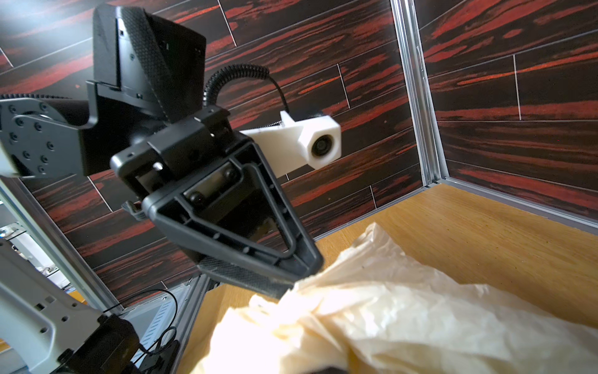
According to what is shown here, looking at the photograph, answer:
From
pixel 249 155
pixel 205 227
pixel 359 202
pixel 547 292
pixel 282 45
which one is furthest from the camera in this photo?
pixel 359 202

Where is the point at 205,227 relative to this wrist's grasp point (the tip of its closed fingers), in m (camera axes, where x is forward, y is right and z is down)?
(0.018, -0.053, -0.030)

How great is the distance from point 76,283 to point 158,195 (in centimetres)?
73.0

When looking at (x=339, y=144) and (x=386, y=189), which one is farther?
(x=386, y=189)

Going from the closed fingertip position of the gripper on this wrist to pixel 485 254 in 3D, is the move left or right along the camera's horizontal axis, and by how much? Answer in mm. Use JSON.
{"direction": "right", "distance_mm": 307}

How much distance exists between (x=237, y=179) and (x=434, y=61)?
24.10 inches

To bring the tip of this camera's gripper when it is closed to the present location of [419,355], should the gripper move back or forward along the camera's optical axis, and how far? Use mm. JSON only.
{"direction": "back", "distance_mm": 30}

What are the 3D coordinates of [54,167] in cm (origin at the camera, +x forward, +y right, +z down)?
(15.9, -18.9, -1.3)

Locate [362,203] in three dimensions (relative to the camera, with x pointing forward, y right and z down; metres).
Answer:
(0.669, 0.191, 0.055)

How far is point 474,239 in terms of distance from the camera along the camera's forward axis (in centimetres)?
38.7

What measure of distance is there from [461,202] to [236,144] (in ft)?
1.827

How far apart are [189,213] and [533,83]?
54.0cm

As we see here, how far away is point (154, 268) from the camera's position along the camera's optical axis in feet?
2.035

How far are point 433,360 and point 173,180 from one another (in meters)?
0.140

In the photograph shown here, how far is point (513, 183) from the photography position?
1.502ft

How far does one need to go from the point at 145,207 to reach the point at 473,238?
49.5cm

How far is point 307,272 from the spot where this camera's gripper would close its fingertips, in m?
0.014

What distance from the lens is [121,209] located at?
56.6 cm

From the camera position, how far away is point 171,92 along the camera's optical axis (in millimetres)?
143

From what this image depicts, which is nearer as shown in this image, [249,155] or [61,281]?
[249,155]

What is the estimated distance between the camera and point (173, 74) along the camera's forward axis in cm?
14.2

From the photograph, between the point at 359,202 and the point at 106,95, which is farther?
the point at 359,202

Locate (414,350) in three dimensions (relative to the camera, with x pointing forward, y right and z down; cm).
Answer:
(6.4, 3.4, 4.7)

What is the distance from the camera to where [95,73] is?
0.150 metres

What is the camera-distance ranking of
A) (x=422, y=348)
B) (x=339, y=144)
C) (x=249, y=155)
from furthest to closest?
1. (x=339, y=144)
2. (x=249, y=155)
3. (x=422, y=348)

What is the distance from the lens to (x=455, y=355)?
0.064m

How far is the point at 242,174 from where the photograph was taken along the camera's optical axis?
0.419 feet
